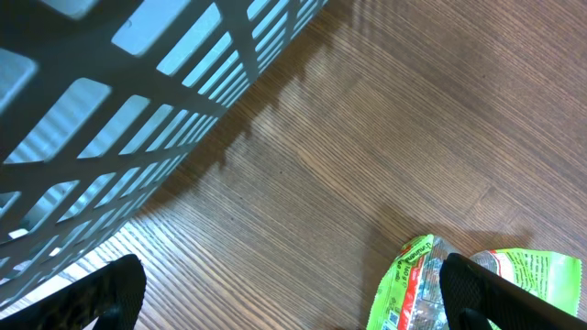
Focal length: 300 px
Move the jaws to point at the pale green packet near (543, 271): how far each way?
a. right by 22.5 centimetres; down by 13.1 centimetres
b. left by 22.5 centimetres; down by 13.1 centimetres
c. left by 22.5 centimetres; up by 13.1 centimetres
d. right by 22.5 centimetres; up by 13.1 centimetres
a. right by 22.5 centimetres; down by 13.1 centimetres
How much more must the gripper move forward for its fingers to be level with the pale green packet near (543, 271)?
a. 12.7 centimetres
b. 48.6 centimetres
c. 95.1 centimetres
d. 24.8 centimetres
a. 12.7 centimetres
